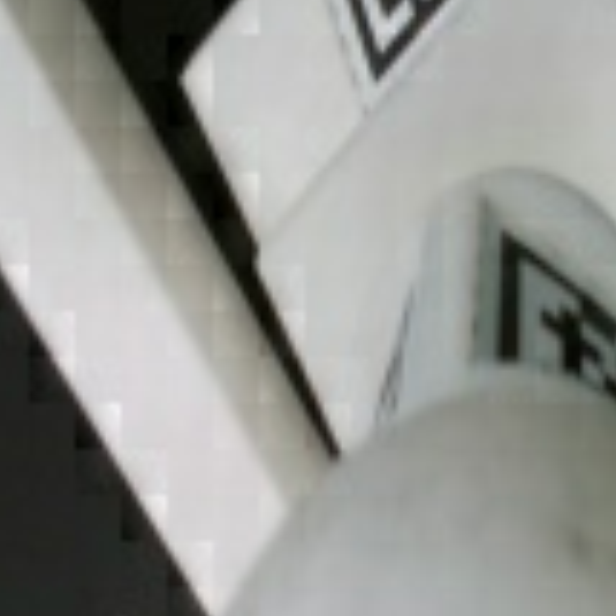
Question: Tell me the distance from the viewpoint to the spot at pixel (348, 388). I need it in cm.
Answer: approx. 13.5 cm

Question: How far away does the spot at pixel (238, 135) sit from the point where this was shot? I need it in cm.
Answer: approx. 18.3 cm

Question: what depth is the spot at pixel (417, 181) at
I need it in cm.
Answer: approx. 12.9 cm

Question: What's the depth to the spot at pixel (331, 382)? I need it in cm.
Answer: approx. 13.5 cm

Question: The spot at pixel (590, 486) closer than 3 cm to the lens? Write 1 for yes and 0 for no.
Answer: 0

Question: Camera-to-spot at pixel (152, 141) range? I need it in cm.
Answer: approx. 18.2 cm

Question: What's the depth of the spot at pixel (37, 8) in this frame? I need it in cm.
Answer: approx. 16.8 cm

